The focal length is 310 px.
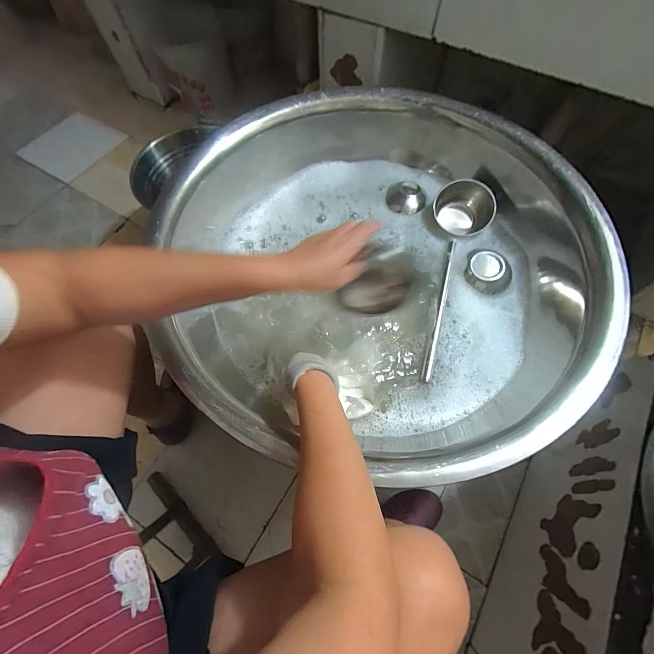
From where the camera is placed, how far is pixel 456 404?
19.89 inches

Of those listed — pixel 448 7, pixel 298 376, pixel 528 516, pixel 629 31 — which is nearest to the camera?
pixel 298 376

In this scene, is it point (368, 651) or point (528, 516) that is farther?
point (528, 516)

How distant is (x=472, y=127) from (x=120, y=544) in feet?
2.670

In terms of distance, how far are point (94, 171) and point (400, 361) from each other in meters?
1.201

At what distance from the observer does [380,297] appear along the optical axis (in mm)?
442

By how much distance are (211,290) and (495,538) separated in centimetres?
75.9

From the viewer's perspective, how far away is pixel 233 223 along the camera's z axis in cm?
66.0

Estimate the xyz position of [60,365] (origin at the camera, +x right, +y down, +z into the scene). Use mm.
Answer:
(-309, 45, 356)

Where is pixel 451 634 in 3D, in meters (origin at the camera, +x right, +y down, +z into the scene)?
(0.098, 0.242, 0.242)

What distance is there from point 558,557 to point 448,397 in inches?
12.30

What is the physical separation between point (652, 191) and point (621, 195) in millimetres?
68

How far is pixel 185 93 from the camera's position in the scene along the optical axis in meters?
1.082

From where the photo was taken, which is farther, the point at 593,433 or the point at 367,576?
the point at 593,433

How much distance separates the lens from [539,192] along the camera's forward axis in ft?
2.177

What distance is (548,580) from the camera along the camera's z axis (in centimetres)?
49.5

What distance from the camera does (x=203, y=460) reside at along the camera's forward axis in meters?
0.736

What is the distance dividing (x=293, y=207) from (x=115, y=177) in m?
0.787

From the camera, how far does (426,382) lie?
533 mm

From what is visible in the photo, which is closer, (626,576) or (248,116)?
(626,576)

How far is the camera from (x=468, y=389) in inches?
20.26

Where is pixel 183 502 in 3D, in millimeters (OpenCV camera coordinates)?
(-310, 379, 666)

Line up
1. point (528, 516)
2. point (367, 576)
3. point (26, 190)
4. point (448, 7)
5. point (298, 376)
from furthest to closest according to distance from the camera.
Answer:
point (26, 190)
point (528, 516)
point (448, 7)
point (298, 376)
point (367, 576)
